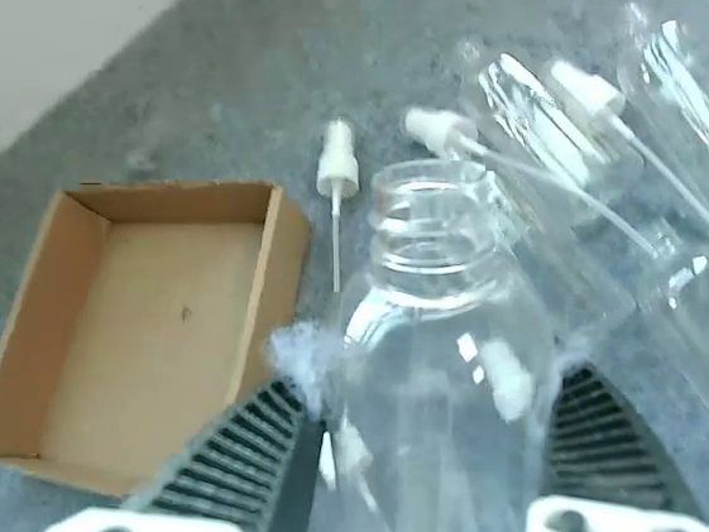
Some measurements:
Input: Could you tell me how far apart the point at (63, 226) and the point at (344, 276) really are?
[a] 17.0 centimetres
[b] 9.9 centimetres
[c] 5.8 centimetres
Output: a
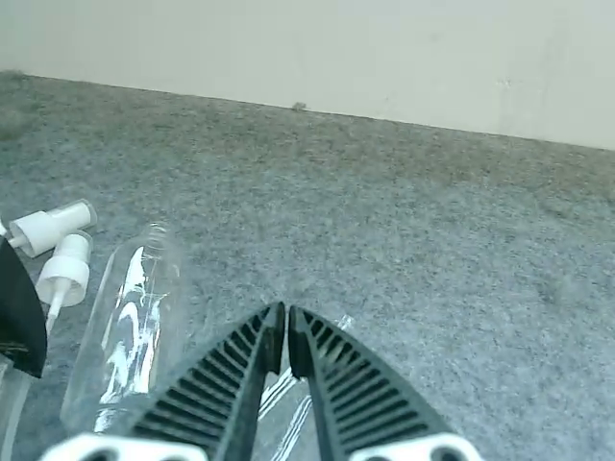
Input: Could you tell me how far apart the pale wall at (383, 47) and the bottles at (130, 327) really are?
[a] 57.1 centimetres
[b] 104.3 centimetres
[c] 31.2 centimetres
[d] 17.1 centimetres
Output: c
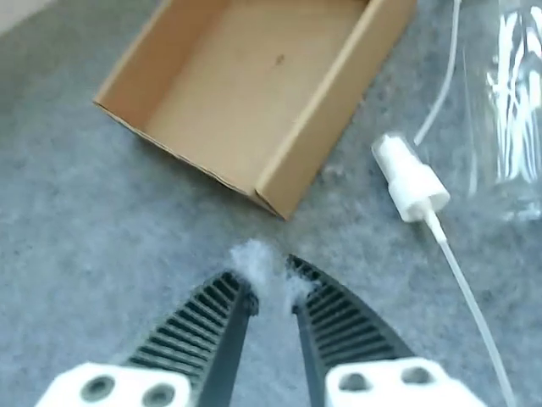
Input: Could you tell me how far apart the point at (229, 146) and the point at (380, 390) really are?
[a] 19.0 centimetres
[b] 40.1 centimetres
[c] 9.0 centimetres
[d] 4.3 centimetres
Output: a
